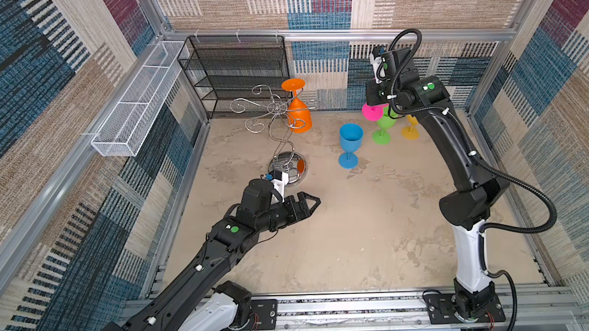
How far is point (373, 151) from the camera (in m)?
1.11
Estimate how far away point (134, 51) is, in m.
0.83
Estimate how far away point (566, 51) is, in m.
0.78
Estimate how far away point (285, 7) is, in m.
0.91
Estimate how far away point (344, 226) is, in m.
0.91
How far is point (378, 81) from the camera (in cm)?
72.9
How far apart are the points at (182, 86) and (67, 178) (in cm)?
59.4
